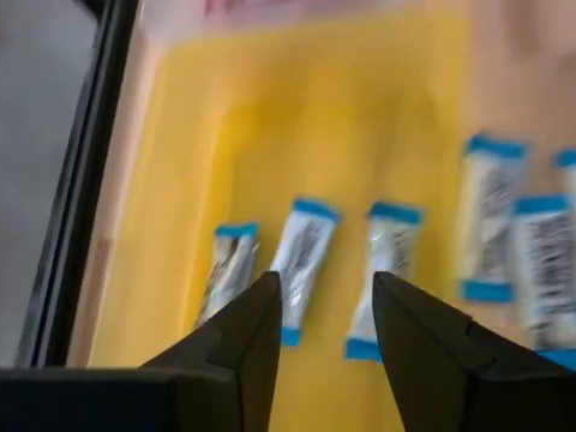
Hey, is the yellow tray at (301, 133) within 40 cm of your fingertips right now? Return a boolean.
Answer:
True
